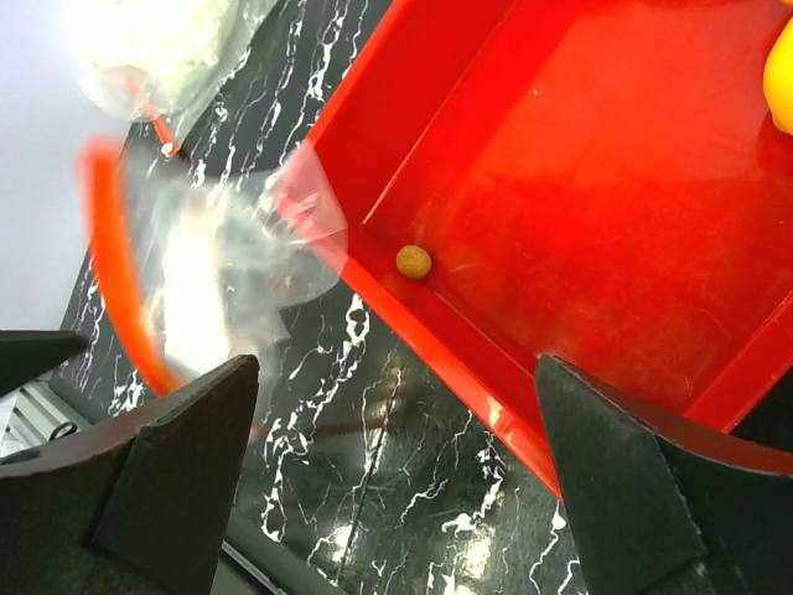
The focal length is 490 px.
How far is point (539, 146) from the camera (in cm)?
31.1
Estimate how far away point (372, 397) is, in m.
0.346
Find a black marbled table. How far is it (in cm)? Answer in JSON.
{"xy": [372, 459], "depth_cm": 33.4}
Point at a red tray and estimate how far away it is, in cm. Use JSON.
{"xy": [595, 186], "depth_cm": 28.4}
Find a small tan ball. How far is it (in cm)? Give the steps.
Location: (411, 260)
Edge pixels: (395, 262), (431, 262)
Size in the image = 431 − 395 = 36 px
Real size ≈ 2.4 cm
Distance from the camera = focal length × real size ÷ size in the image = 490 × 2.4 ÷ 36 = 32.7 cm
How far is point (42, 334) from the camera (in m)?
0.256
